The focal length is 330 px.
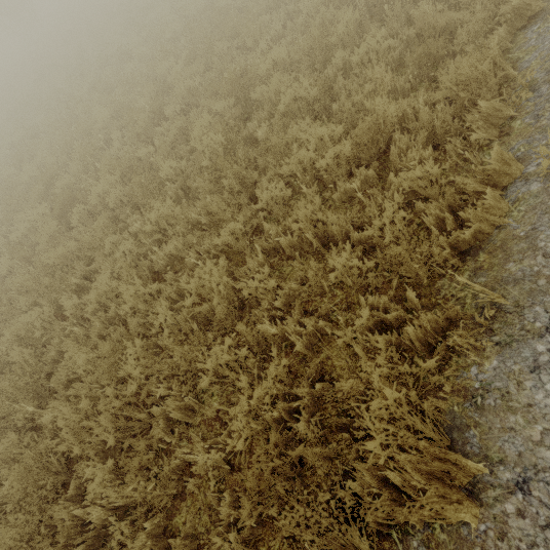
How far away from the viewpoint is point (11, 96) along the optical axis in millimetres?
19730

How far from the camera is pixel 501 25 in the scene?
471 centimetres

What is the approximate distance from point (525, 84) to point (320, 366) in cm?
359

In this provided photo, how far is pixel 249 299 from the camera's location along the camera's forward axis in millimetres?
4143

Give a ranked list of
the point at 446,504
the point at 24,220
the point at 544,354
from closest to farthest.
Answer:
1. the point at 446,504
2. the point at 544,354
3. the point at 24,220

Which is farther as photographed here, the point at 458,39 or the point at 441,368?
the point at 458,39

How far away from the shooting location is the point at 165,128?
728 cm

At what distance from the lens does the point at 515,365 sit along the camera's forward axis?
2252mm

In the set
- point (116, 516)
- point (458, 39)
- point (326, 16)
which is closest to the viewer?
point (116, 516)

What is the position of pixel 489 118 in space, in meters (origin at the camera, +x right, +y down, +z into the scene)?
(2.30, -1.67, 3.68)

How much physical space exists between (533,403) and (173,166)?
19.3ft

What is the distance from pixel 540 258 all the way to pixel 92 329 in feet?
17.0

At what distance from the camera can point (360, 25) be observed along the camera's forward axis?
235 inches

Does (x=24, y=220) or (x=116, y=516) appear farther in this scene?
(x=24, y=220)

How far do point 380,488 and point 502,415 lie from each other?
37.3 inches

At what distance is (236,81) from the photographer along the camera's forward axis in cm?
628

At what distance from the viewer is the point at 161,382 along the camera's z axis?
390cm

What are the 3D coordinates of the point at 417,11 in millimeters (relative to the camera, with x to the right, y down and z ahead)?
(2139, -3969, 5191)

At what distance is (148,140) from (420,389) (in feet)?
24.1

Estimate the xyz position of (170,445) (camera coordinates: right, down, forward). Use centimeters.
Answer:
(-115, 189, 352)

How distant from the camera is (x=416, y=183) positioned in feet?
11.7

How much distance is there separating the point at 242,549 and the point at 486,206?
351 centimetres

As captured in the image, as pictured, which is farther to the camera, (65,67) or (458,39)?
(65,67)
